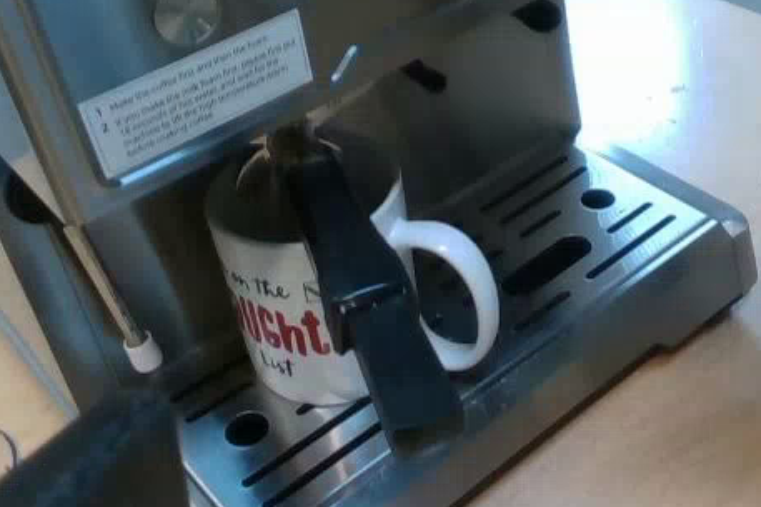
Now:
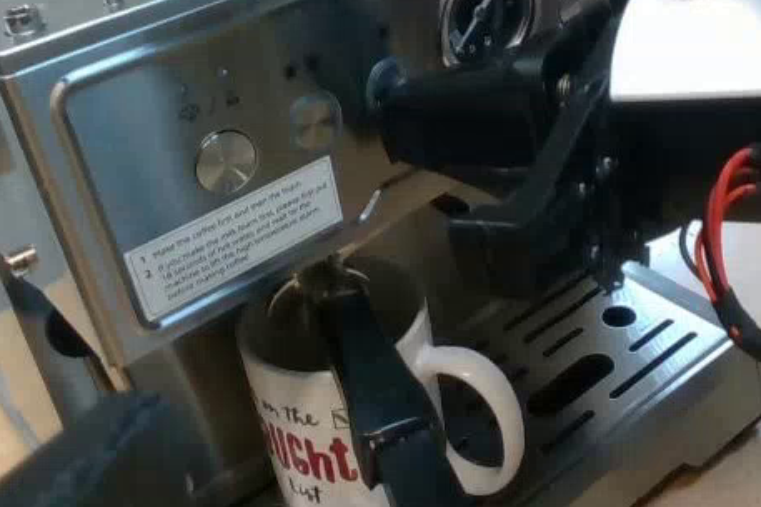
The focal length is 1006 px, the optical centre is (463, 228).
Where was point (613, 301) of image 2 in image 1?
[592, 183]
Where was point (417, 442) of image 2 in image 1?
[390, 308]
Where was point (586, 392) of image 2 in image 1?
[562, 273]
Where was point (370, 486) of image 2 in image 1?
[341, 352]
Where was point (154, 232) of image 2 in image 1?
[110, 83]
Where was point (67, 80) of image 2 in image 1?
out of view
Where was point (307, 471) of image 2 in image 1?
[278, 344]
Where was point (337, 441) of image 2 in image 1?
[308, 314]
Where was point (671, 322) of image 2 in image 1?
[651, 205]
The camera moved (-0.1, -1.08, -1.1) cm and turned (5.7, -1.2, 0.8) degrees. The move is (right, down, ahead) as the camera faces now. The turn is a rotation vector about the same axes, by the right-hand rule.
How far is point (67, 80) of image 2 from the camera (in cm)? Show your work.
Same point in image 1: out of view, so can't triangulate
Estimated depth ≈ 24.9 cm
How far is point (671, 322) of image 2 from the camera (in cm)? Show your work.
Same point in image 1: (651, 205)
Lens distortion: small
Without the rotation = (651, 205) rotated by (-5.7, 1.2, -0.8) degrees = (674, 303)
Parallax in y = 303 - 322 = -19 px
Pixels from centre = 303 - 228 = 75 px
Depth = (focal length · move down - pixels from centre · move ahead) / parallax = (1006 · (-1.08) - 75 · (-1.1)) / (-19) = (-1086.48 - (-82.5)) / (-19) = -1003.98 / (-19) = 52.8 cm
